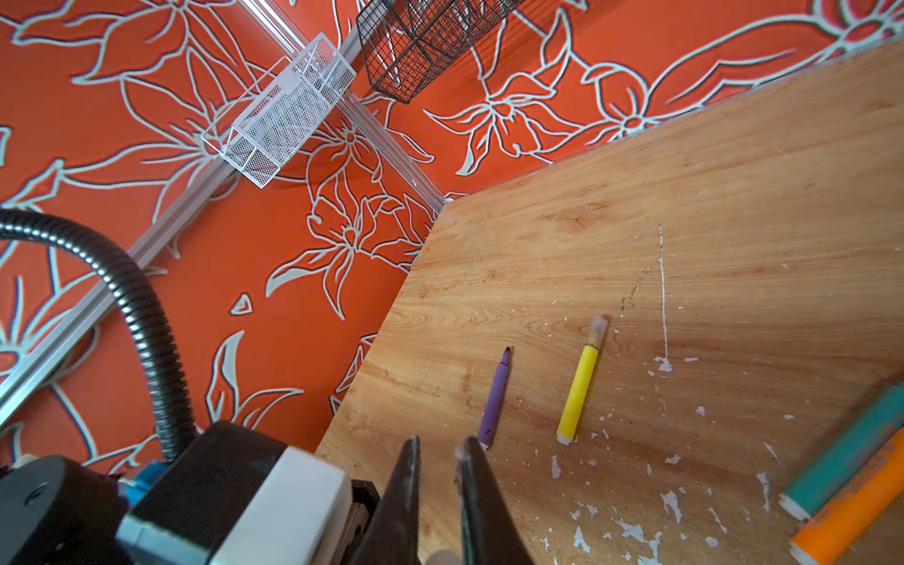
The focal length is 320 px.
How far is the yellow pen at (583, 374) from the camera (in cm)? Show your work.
Physical size ≈ 13.5 cm
Endpoints: (563, 443), (600, 316)
Apparent size = √((600 − 563)² + (443 − 316)²) = 132 px
Depth = focal length × physical size / apparent size = 320 × 13.5 / 132 = 32.7 cm
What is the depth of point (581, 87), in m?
0.523
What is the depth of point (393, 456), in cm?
47.3
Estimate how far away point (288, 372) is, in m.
0.647
